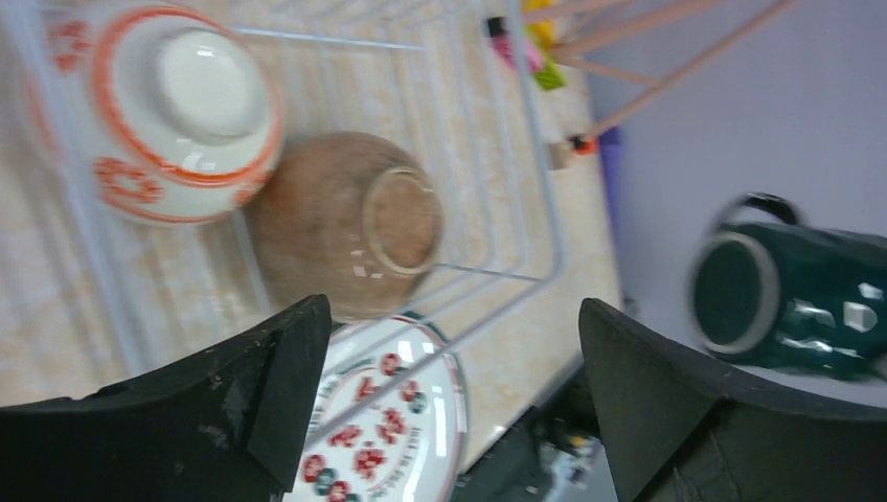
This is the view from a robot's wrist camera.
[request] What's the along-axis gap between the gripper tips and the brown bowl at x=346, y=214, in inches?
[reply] Approx. 3.8 inches.
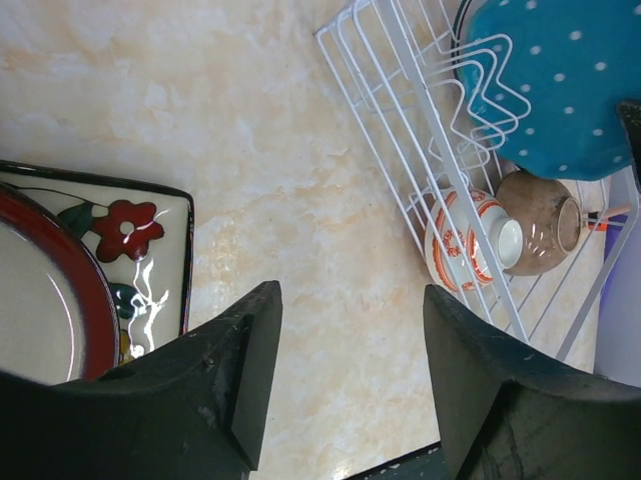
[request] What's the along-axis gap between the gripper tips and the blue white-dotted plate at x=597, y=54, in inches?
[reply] Approx. 11.1 inches.
